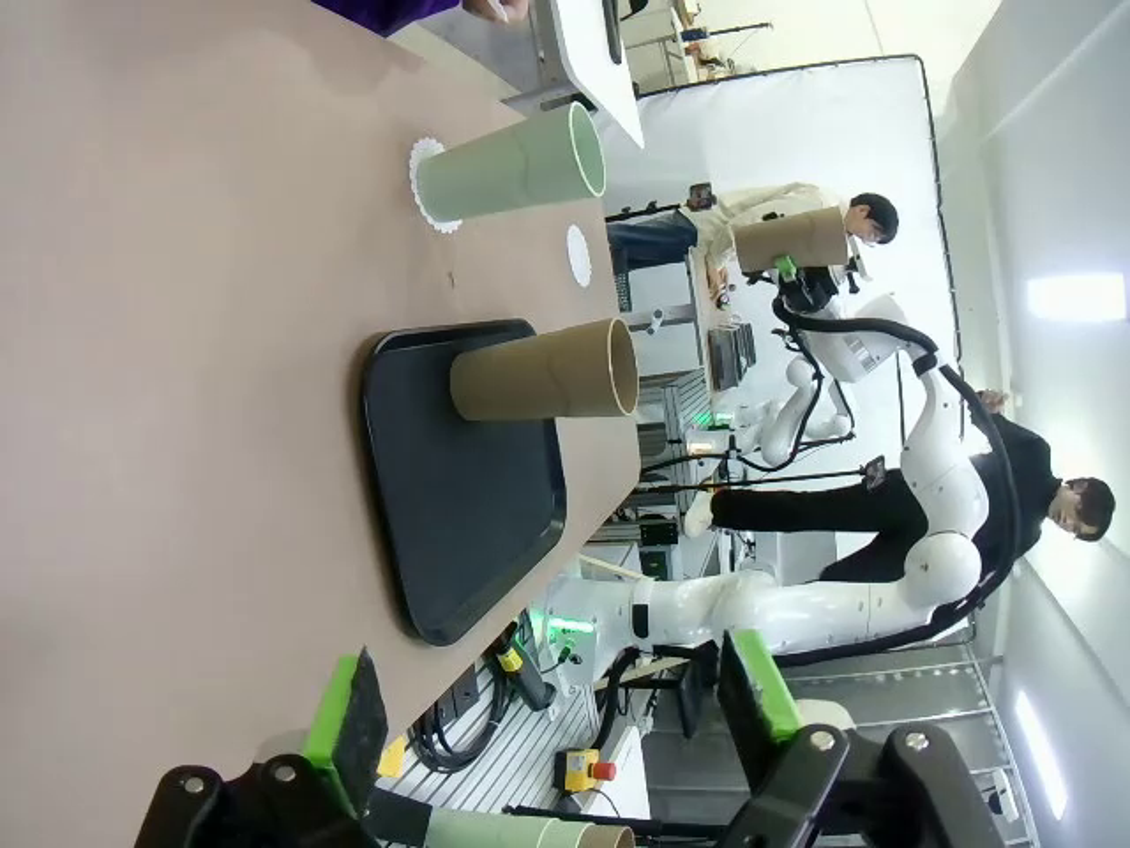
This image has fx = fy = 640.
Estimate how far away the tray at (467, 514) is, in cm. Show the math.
Actual size: about 26.5 cm
Opposite edges: (440, 327), (489, 610)
Size in the image = sqrt((489 - 440)^2 + (610 - 327)^2) = 287 px
Distance from the camera = focal length * actual size / size in the image = 640 * 26.5 / 287 = 59.1 cm
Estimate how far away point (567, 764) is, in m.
1.048
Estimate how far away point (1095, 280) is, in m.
2.157
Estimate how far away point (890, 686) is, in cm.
373.6
